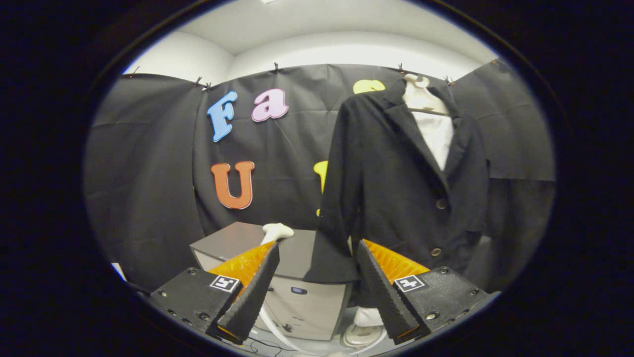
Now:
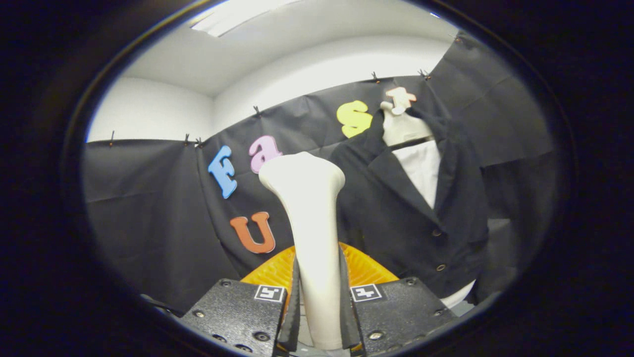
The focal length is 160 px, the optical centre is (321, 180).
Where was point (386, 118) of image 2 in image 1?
[408, 86]
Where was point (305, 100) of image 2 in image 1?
[326, 68]
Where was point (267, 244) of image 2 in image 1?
[242, 199]
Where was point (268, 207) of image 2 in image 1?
[256, 157]
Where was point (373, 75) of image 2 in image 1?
[399, 66]
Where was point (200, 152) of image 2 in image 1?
[205, 95]
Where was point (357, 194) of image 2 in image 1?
[366, 138]
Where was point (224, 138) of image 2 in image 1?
[234, 85]
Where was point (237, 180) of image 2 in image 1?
[232, 125]
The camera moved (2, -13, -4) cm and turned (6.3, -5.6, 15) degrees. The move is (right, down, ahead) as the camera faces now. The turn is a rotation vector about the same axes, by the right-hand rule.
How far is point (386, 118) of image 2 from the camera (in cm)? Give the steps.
Match in image 1: (408, 86)
Lens distortion: too large to triangulate
Depth ≈ 36.6 cm
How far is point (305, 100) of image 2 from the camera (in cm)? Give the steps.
Match in image 1: (326, 68)
Lens distortion: too large to triangulate
Depth ≈ 82.6 cm
